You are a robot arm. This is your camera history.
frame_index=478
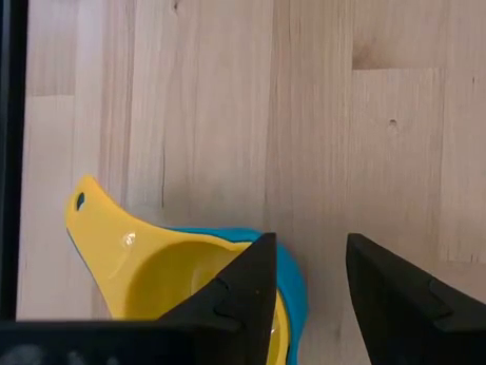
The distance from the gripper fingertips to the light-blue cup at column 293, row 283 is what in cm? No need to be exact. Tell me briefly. Looks like 7 centimetres.
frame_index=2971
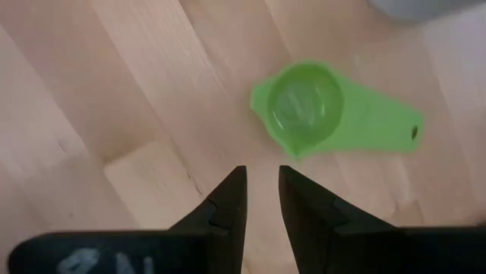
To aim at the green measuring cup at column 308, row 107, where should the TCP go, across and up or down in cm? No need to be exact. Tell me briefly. 3 centimetres to the right and 2 centimetres up, roughly.
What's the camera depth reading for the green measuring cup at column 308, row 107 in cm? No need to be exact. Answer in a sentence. It's roughly 16 centimetres from the lens.
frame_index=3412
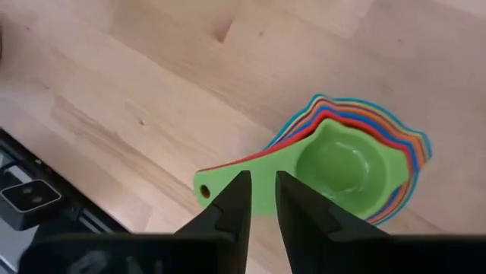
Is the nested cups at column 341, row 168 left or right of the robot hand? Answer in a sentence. That's right.
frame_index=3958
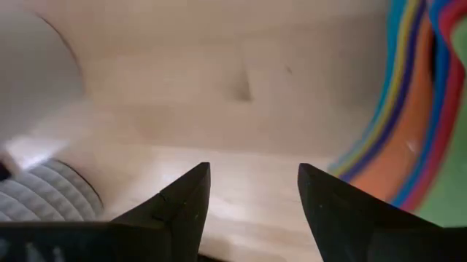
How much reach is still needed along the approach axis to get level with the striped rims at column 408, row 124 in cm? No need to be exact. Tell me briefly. 4 centimetres.
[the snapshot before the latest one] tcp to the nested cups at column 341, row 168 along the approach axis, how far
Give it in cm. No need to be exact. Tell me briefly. Approximately 3 centimetres.
